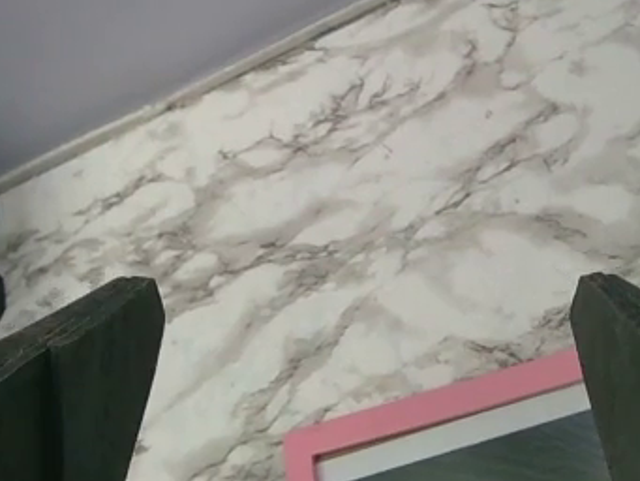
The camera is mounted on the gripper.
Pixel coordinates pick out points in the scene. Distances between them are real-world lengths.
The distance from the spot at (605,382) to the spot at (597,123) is 44 centimeters.
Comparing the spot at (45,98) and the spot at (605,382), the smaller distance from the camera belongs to the spot at (605,382).
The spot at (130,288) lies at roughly 14 centimeters from the camera.
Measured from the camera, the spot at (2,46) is 68 centimeters away.
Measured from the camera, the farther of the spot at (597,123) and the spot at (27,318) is the spot at (27,318).
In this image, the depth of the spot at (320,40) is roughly 70 centimeters.
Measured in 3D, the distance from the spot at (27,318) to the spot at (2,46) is 25 centimeters.
